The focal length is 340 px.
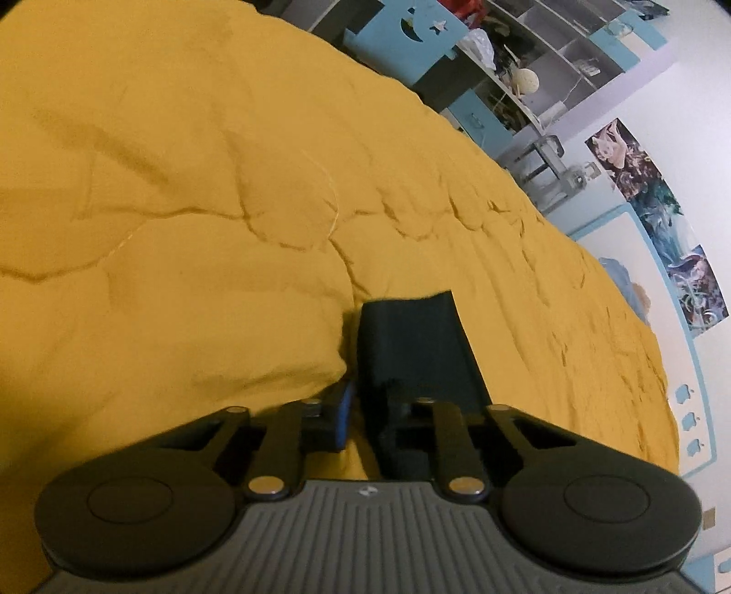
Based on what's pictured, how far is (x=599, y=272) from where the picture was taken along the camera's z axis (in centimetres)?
94.0

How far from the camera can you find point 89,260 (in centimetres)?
8.6

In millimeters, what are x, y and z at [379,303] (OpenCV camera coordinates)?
(7, -1, 185)

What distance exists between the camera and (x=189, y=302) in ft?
0.368

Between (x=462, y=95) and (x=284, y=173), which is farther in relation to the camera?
(x=462, y=95)

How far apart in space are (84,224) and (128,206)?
0.019 metres

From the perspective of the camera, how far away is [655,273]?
126.7 cm

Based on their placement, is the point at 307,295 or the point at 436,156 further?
the point at 436,156

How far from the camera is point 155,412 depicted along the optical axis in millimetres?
90

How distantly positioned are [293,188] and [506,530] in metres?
0.172

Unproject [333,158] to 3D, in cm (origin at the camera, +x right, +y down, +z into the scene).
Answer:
(-2.2, -9.4, 20.5)

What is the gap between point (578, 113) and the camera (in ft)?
4.383

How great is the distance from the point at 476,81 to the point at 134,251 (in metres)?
1.959

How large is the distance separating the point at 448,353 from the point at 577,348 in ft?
1.751

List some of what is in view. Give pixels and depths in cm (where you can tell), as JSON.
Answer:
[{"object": "yellow bedspread", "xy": [183, 183], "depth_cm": 11.8}, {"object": "light-blue headboard", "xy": [695, 411]}]

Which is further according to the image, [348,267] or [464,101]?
[464,101]

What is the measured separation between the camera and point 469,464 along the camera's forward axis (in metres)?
0.066

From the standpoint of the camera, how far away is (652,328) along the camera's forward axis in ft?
4.169
